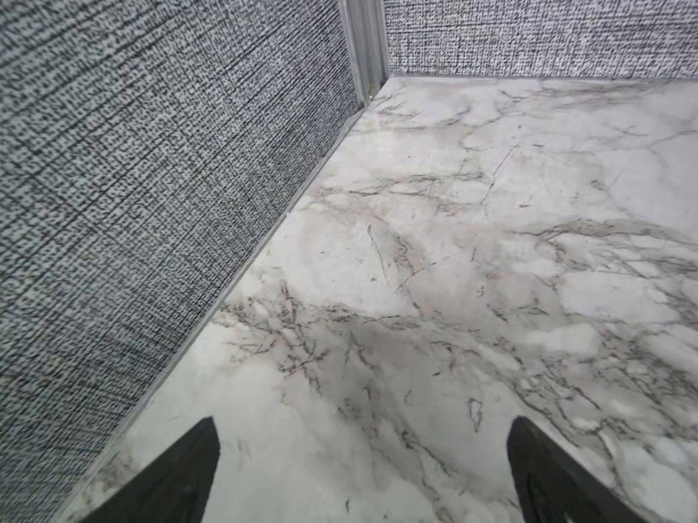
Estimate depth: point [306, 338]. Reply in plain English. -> About 20.7 centimeters from the camera.
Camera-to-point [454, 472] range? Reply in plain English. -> Point [454, 472] sits about 14.8 centimeters away.
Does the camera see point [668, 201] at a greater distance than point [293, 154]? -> no
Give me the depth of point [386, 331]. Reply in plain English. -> Looks like 19.6 centimeters.
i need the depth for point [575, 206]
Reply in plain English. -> Point [575, 206] sits about 21.4 centimeters away.
